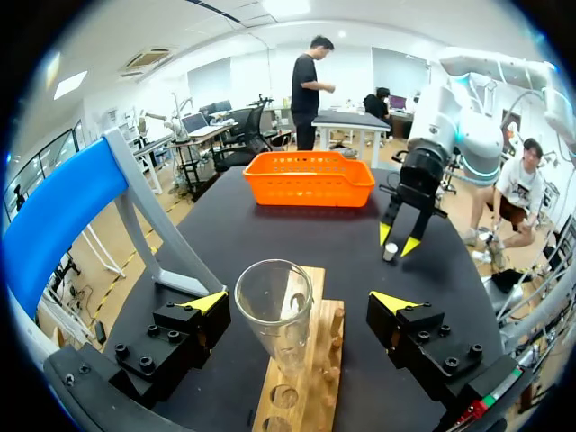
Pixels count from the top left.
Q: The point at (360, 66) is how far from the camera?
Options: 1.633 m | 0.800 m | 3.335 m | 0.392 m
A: 3.335 m
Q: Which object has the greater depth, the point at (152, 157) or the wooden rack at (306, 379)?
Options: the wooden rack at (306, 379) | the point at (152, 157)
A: the point at (152, 157)
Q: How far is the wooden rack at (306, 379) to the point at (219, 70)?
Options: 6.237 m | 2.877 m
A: 6.237 m
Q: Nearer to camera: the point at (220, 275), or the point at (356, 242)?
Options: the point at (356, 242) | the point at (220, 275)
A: the point at (220, 275)
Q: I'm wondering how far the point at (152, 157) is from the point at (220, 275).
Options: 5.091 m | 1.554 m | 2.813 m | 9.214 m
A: 5.091 m
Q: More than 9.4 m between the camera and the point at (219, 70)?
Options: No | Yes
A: No
